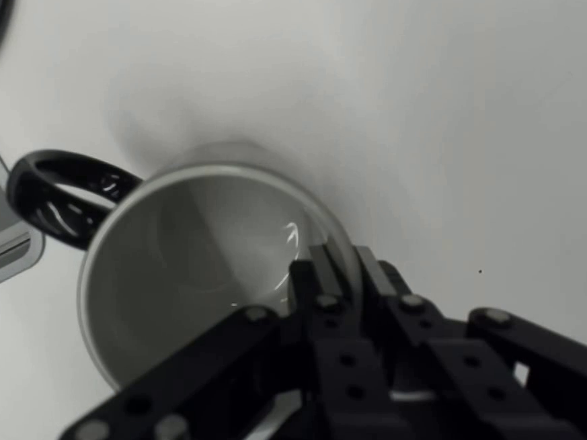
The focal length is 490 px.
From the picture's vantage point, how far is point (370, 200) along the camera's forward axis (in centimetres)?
27.1

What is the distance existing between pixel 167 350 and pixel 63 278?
105 millimetres

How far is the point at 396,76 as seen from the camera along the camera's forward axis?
10.21 inches

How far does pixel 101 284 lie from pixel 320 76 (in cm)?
15.4

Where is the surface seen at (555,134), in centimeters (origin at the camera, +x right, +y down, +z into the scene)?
(13.7, -4.5, 27.4)

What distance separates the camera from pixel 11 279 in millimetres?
256

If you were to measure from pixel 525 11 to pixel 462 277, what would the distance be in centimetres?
14.1

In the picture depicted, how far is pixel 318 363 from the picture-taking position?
9.9cm

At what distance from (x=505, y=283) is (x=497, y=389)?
0.210m

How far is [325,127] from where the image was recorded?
0.260m

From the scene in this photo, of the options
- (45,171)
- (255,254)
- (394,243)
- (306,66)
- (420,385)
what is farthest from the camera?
(394,243)

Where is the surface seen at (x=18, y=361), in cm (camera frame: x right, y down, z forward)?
(-15.5, 8.0, 26.5)

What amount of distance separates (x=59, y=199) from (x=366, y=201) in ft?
0.529

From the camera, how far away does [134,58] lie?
0.242 m

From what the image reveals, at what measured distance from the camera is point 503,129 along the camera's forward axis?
0.889 ft

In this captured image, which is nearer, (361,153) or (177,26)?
(177,26)

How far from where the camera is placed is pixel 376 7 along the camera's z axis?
251 millimetres

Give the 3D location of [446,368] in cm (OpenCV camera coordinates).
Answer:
(3.0, 2.9, 9.9)

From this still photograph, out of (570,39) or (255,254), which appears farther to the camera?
(570,39)

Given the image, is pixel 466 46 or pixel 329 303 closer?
pixel 329 303

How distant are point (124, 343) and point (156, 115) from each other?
0.126 m

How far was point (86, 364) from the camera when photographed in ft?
0.888

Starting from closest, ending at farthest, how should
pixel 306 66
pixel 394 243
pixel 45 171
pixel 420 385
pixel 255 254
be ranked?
pixel 420 385 < pixel 45 171 < pixel 255 254 < pixel 306 66 < pixel 394 243
